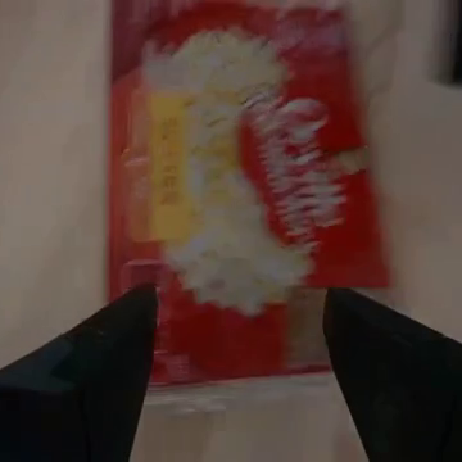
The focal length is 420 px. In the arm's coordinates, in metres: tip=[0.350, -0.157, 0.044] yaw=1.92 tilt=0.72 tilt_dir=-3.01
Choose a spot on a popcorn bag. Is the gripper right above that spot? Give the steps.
Popcorn bag: pixel (244, 229)
Where the gripper would land: (220, 324)
Gap right in the picture ≈ 0.008 m
Gap up in the picture ≈ 0.032 m
Picture right, in the arm's axes = (cos(yaw), sin(yaw)) = (cos(1.92), sin(1.92)) = (-0.342, 0.940)
Picture up, in the arm's axes = (-sin(yaw), cos(yaw)) = (-0.940, -0.342)
Move = gap right * picture right + gap up * picture up = 0.008 * (-0.342, 0.940) + 0.032 * (-0.940, -0.342) = (-0.033, -0.003) m
Target = tip + move = (0.350, -0.157) + (-0.033, -0.003) = (0.317, -0.160) m
Length of the move = sqrt((-0.033)^2 + (-0.003)^2) = 0.033 m
Lined up (within 0.02 m)? 0.033 >= 0.02, so no
